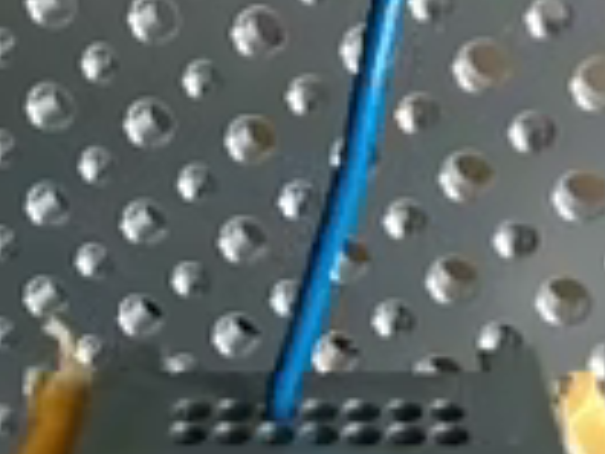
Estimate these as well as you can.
**depth of the spot at (272, 442)
(Unit: centimetres) Roughly is fine.**
12 centimetres

**I'm wondering how far the spot at (217, 227) is from the spot at (602, 153). (Unit: centimetres) Roughly is fine.**
7 centimetres

**How far away does the spot at (602, 153) sit from the point where this was shot? (Unit: centimetres) Roughly is fine.**
24 centimetres

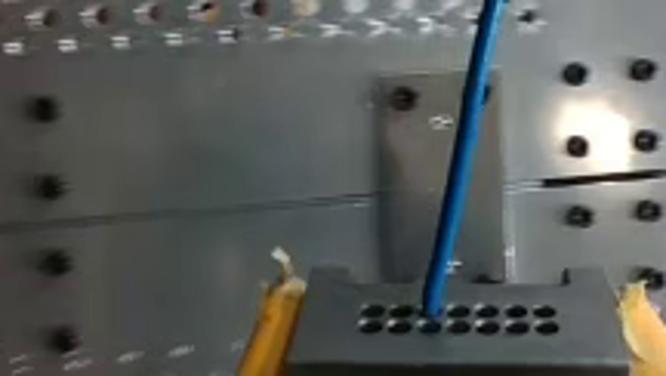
**depth of the spot at (137, 359)
(Unit: centimetres) Roughly is fine.**
39 centimetres

**I'm wondering how far the spot at (479, 245) is from the spot at (575, 26). (Unit: centimetres) Roughly is fine.**
10 centimetres

**How far away does the spot at (575, 26) sit from the point where this was shot? (Unit: centimetres) Roughly is fine.**
38 centimetres

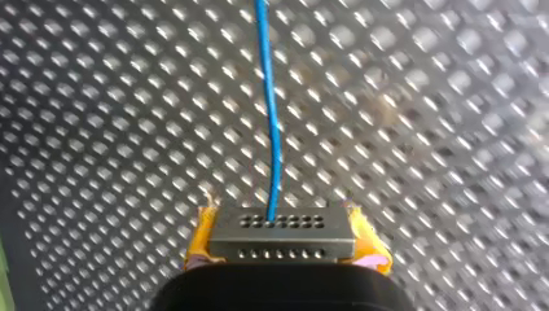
**depth of the grey metal connector at (281, 232)
(Unit: centimetres) Roughly is fine.**
12 centimetres

**I'm wondering how far the spot at (425, 141) is from the grey metal connector at (281, 232). (Unit: centimetres) Roughly is fine.**
12 centimetres

**How far away does the spot at (295, 224) sit from the point where this was shot? (Unit: centimetres) Roughly is fine.**
12 centimetres

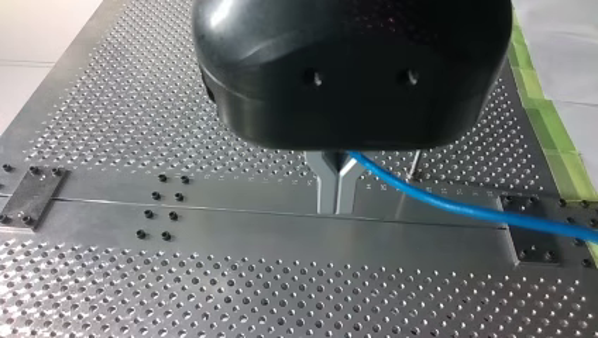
**depth of the spot at (230, 245)
(Unit: centimetres) Roughly is fine.**
51 centimetres

**I'm wondering how far the spot at (230, 245) is from the spot at (155, 316). (Unit: centimetres) Roughly is fine.**
11 centimetres

**How far away does the spot at (155, 316) sit from the point where this was shot? (Unit: centimetres) Roughly is fine.**
45 centimetres

